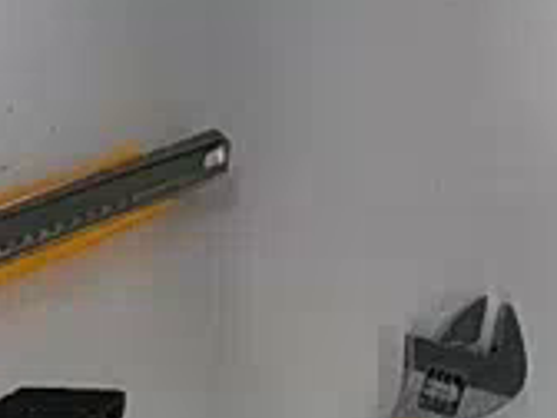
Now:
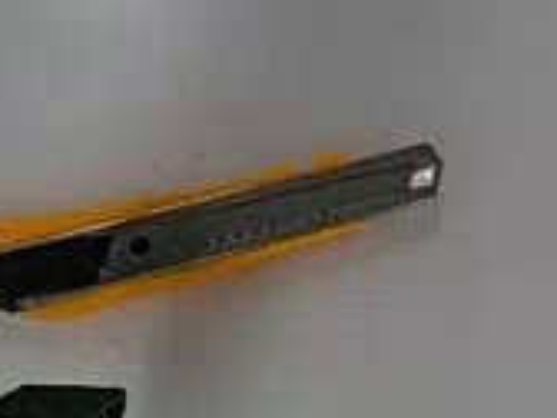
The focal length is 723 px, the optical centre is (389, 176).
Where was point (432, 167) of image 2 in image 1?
[222, 147]
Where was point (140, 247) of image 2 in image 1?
out of view
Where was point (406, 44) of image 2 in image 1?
[188, 47]
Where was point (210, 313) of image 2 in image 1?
[36, 302]
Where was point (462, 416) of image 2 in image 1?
[275, 353]
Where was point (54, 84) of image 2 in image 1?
out of view
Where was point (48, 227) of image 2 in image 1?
out of view
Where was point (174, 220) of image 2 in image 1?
out of view
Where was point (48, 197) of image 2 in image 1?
out of view
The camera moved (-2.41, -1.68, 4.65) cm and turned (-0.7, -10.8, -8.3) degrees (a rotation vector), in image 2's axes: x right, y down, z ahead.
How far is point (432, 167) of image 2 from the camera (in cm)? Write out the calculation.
In image 1: (222, 147)
Lens distortion: small
Without the rotation = (222, 147) rotated by (0.7, 10.8, 8.3) degrees = (367, 125)
Shift in x = 367 − 432 = -65 px
Pixels from centre = 367 − 389 = -22 px
Depth = (focal length × move right − pixels from centre × move ahead) / shift = (723 × (-2.41) − (-22) × 4.65) / (-65) = (-1742.43 − (-102.3)) / (-65) = -1640.13 / (-65) = 25.2 cm
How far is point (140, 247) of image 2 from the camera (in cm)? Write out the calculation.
In image 1: out of view, so can't triangulate
Depth ≈ 21.9 cm
